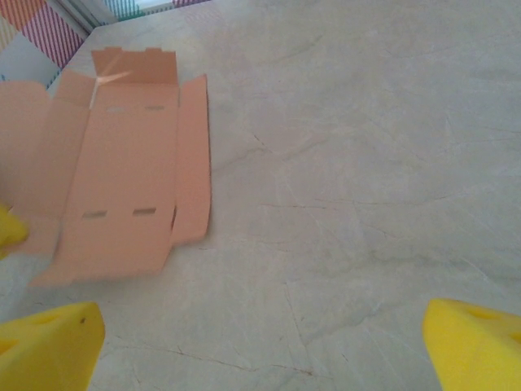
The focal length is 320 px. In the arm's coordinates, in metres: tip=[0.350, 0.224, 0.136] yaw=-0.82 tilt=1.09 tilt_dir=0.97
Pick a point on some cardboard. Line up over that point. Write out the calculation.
Cardboard: pixel (106, 160)
Going straight down, the gripper lands at: (343, 361)
Offset right in the image ≈ -0.211 m
Offset up in the image ≈ 0.195 m
Image right, in the arm's axes = (cos(yaw), sin(yaw)) = (cos(-0.82), sin(-0.82)) = (0.682, -0.731)
Image up, in the arm's axes = (-sin(yaw), cos(yaw)) = (0.731, 0.682)
Move = offset right × image right + offset up × image up = -0.211 × (0.682, -0.731) + 0.195 × (0.731, 0.682) = (-0.001, 0.287) m
Goal = tip + move = (0.350, 0.224) + (-0.001, 0.287) = (0.349, 0.511) m
Length of the move = √((-0.001)² + 0.287²) = 0.287 m
Lined up to begin with (within 0.02 m)? 0.287 ≥ 0.02, so no
